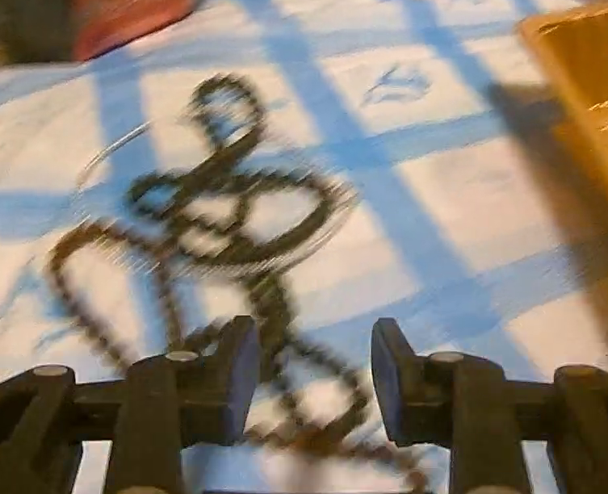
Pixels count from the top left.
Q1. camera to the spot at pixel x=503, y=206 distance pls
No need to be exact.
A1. Around 31 cm.

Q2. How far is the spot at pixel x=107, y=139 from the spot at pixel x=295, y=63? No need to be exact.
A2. Best guess: 14 cm.

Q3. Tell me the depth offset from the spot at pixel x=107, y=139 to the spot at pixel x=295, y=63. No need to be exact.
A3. About 7 cm.

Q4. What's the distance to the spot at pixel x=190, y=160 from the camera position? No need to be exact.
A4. Depth: 31 cm.

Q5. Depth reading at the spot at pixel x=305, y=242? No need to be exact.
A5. I'd say 28 cm.

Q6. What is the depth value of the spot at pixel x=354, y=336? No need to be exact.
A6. Roughly 25 cm.

